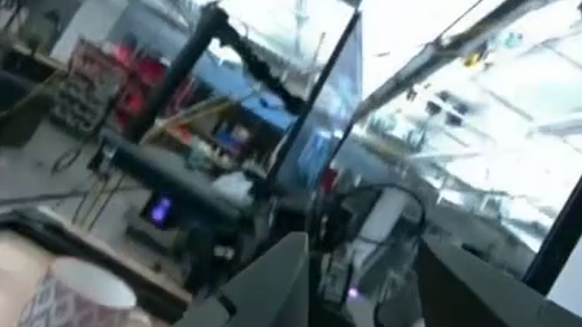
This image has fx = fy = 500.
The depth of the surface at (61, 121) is 3.890 meters.
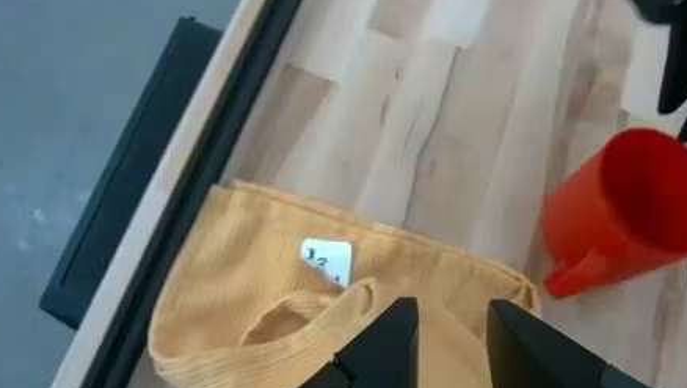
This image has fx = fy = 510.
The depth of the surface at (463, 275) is 0.358 meters.
